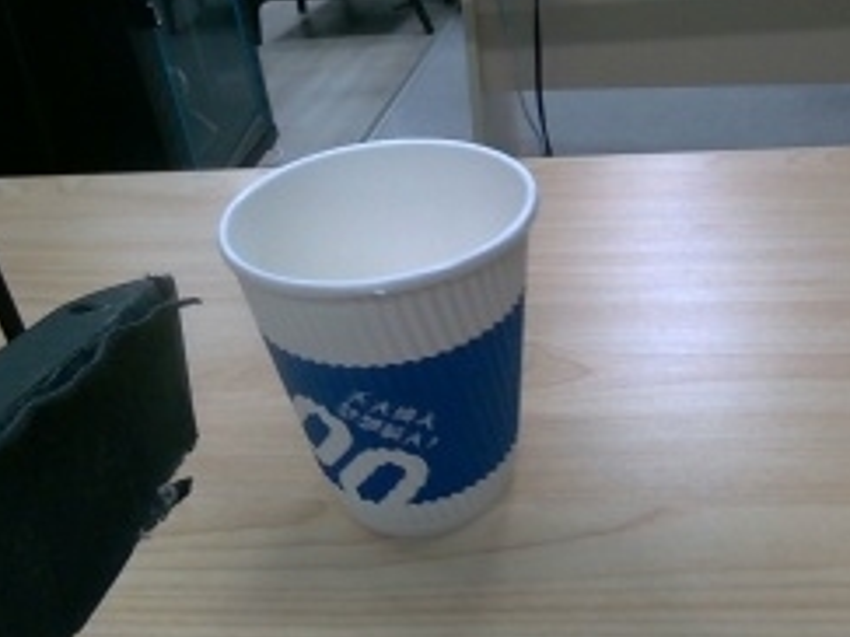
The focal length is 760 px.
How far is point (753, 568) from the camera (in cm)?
19.6
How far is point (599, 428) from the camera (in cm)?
24.3
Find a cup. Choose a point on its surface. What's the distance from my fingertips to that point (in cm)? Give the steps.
Where the fingertips would meet: pixel (558, 302), depth ≈ 11.2 cm
Cup: pixel (383, 327), depth ≈ 16.3 cm
Forward = object depth - fingertip depth = 16.3 - 11.2 = 5.1 cm
Right of the fingertips ≈ -3.3 cm
Down from the fingertips ≈ 0.8 cm
Total distance = √(forward² + right² + down²) = √(5.1² + (-3.3)² + 0.8²) = 6.1 cm
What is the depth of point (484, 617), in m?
0.190
